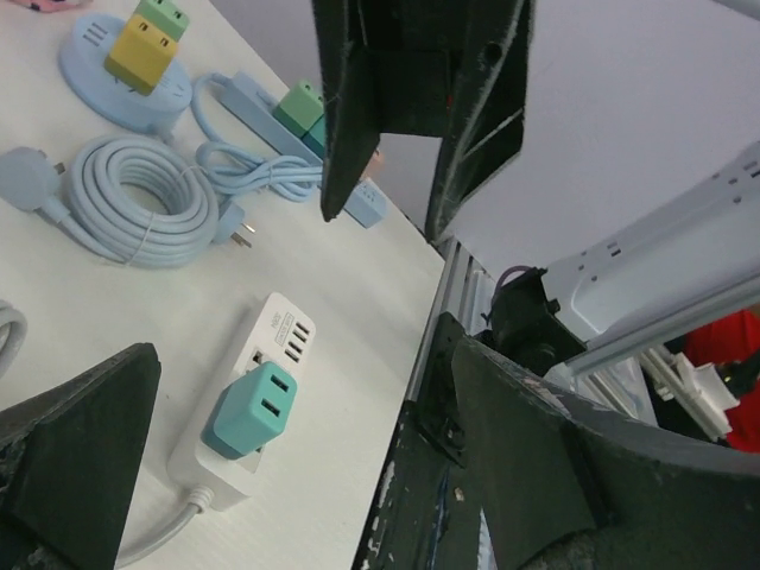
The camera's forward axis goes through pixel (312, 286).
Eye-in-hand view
What translation, in cm, carries the fingertip point onto the white power strip? Express it along the camera axes: x right, y down, z forward.
(-2.6, 1.9, 22.2)
